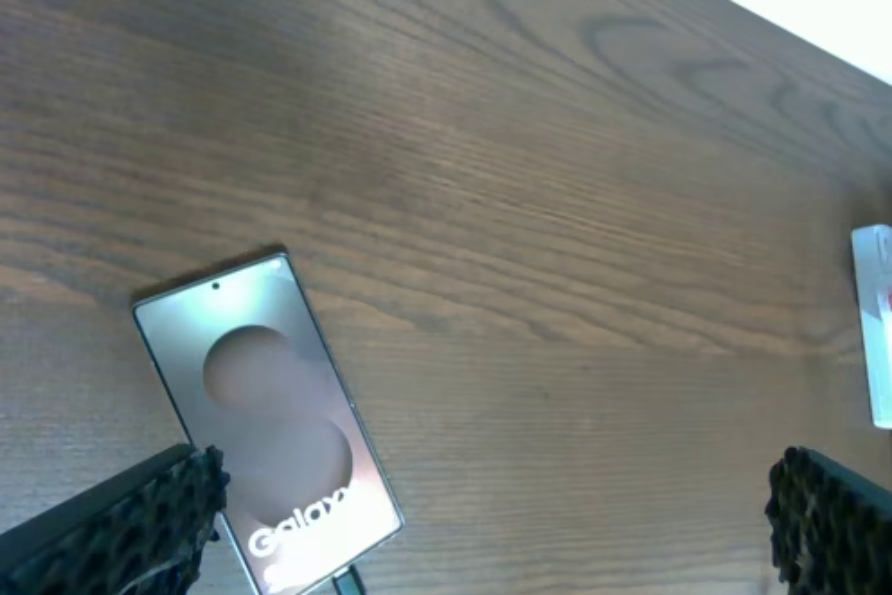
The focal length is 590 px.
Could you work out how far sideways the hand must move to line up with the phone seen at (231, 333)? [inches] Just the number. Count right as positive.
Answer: -5.2
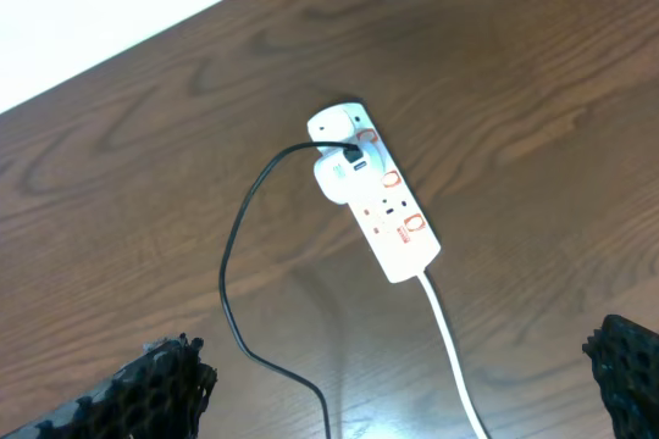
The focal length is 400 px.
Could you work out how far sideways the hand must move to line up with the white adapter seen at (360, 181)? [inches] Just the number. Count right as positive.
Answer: -1.0
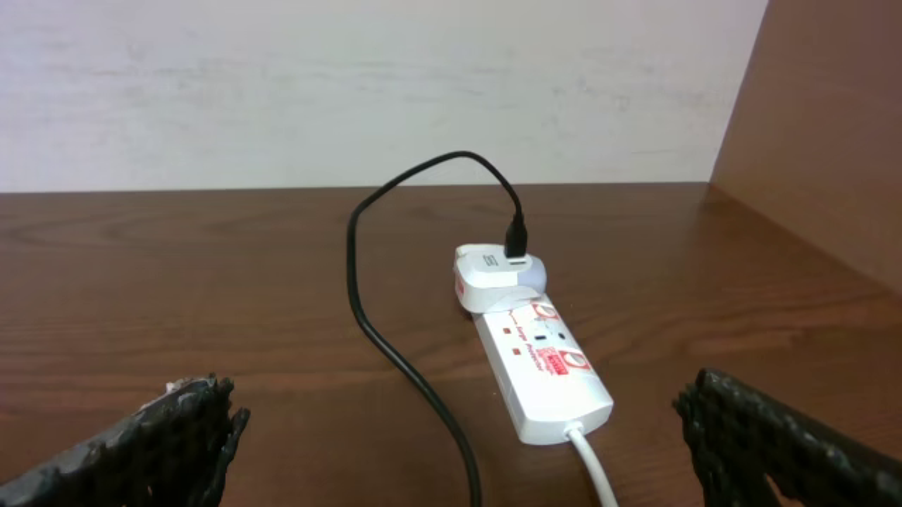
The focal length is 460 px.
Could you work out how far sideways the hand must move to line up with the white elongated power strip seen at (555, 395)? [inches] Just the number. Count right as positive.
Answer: 2.7
